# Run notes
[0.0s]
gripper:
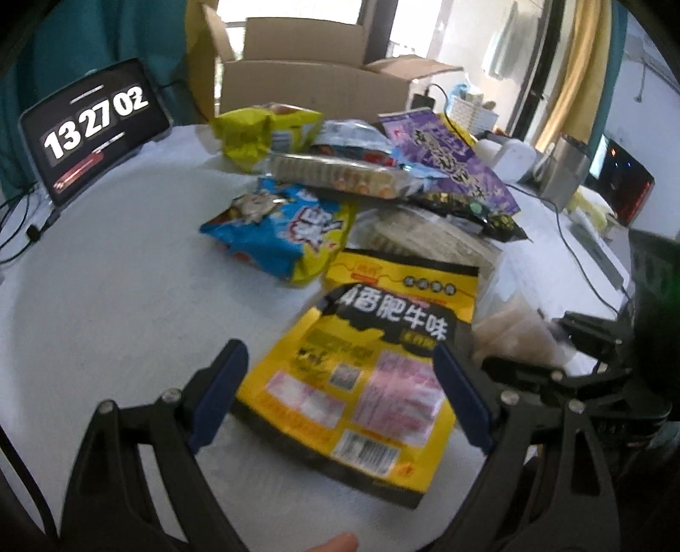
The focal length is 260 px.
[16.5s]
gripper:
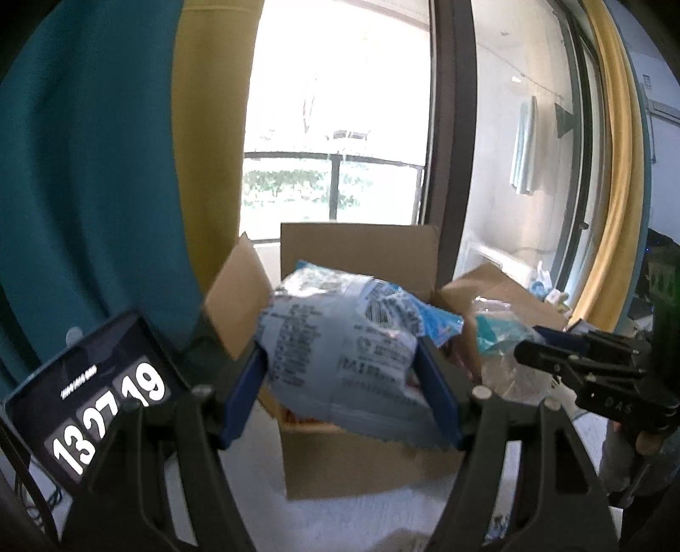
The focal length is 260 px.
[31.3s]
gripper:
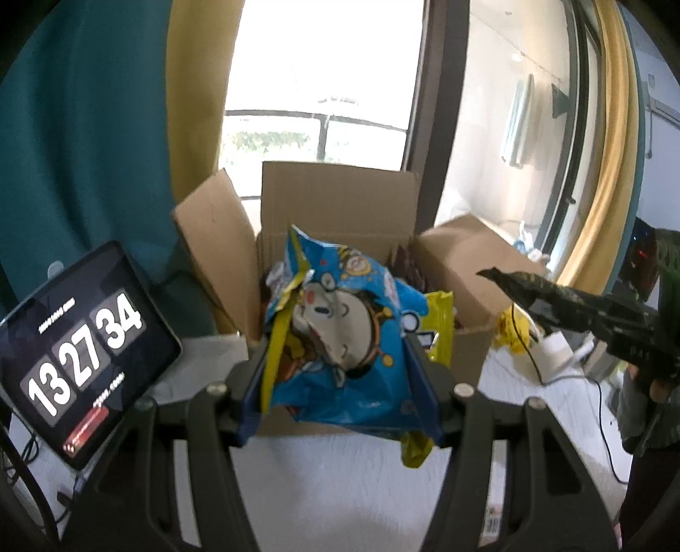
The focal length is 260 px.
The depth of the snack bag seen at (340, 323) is 10.0 centimetres.
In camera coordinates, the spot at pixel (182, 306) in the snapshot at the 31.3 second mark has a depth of 31.9 centimetres.
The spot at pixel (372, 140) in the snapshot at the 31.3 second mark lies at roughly 183.1 centimetres from the camera.
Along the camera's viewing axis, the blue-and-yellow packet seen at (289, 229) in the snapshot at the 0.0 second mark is 17.0 centimetres out.
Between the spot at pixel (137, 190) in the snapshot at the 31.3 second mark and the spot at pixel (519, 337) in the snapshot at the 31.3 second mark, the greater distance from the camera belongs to the spot at pixel (519, 337) in the snapshot at the 31.3 second mark.
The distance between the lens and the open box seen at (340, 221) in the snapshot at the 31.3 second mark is 41.0 centimetres.
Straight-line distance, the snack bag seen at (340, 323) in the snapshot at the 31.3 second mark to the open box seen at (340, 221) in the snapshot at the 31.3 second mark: 32.8 centimetres.
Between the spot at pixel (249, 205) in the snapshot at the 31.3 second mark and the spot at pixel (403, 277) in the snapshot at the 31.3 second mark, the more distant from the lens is the spot at pixel (249, 205) in the snapshot at the 31.3 second mark.
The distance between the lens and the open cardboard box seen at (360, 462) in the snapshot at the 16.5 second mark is 19.5 centimetres.
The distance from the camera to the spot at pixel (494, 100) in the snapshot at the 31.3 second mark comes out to 152.6 centimetres.
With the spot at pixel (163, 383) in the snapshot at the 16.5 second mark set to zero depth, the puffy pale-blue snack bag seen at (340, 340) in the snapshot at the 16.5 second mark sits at -14.7 centimetres.
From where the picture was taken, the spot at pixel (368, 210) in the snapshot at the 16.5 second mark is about 196.7 centimetres away.
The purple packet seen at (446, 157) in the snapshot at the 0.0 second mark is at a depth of 27.7 centimetres.
